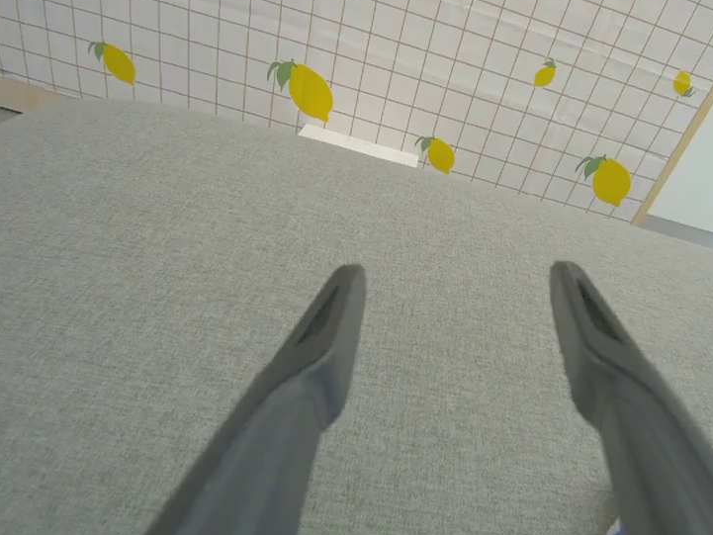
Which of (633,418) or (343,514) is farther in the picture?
(343,514)

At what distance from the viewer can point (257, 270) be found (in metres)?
0.25

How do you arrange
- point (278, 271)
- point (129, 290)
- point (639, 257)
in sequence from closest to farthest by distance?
point (129, 290) < point (278, 271) < point (639, 257)

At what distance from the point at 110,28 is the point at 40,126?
616 mm

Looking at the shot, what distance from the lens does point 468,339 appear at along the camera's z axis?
0.24 m

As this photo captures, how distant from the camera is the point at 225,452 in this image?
6.8 centimetres

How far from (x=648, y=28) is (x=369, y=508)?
0.83 m

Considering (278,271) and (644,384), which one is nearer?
(644,384)

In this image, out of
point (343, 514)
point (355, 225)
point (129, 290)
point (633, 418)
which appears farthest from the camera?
point (355, 225)

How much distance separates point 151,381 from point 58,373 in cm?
3.3

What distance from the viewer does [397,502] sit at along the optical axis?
0.571 ft

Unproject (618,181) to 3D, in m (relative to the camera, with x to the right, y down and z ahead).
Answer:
(0.496, -0.166, 0.845)

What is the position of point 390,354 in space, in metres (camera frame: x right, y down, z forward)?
(0.015, 0.039, 0.223)

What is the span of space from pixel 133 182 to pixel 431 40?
619 mm

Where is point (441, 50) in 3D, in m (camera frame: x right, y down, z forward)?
(0.138, -0.363, 0.771)

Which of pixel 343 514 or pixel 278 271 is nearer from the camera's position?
pixel 343 514

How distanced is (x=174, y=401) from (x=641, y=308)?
26.6 cm

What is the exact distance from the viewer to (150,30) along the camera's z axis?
0.84 metres

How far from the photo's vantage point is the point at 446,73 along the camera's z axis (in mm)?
791

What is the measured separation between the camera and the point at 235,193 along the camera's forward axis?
12.07 inches

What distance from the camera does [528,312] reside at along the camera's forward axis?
0.855 ft

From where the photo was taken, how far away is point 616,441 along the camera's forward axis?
69 mm

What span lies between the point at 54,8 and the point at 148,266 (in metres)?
0.84
